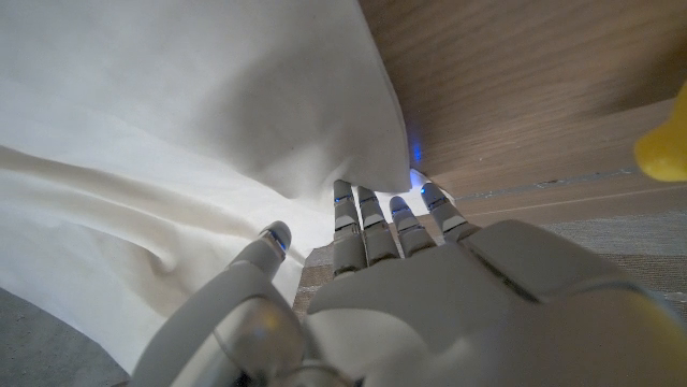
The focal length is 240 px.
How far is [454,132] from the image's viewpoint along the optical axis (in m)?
0.14

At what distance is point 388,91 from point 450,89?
3.0cm

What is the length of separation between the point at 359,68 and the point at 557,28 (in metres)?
0.07

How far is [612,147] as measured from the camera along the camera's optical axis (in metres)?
0.16

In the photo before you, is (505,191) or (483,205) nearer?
(505,191)

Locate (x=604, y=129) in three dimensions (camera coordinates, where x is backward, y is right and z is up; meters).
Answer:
(-0.142, 0.158, 0.038)

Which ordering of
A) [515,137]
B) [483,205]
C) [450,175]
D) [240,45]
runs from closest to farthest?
1. [240,45]
2. [515,137]
3. [450,175]
4. [483,205]

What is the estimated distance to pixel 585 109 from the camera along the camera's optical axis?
4.91 inches

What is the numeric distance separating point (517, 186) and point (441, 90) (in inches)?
7.03

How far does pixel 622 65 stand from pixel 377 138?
0.338 ft

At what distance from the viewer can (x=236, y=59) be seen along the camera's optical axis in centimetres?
9.0

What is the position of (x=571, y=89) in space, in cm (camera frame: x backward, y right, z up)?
(-11.1, 10.8, 4.7)

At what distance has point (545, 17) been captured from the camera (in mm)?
80

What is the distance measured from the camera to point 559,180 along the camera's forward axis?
0.716ft

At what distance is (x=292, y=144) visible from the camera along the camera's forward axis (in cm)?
13.5

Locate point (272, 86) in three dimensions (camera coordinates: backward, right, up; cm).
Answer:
(-10.2, -2.8, 4.5)

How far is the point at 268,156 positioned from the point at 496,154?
0.15m

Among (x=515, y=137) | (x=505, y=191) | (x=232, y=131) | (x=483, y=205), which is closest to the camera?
(x=232, y=131)

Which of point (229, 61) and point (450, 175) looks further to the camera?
point (450, 175)

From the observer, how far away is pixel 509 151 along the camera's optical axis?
6.41 inches

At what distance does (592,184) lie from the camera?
231 mm

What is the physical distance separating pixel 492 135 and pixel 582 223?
40.3 cm

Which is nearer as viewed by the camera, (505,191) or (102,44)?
(102,44)
